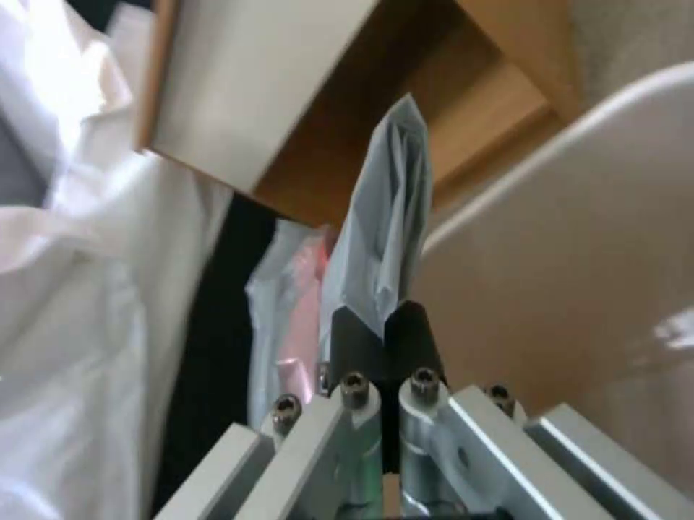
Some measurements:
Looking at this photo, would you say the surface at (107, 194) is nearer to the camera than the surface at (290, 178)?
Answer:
Yes.
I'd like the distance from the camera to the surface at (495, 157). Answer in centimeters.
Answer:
48.1
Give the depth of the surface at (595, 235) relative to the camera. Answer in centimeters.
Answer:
17.7
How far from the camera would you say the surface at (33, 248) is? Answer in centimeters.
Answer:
36.5
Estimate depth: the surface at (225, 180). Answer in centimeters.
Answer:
53.1
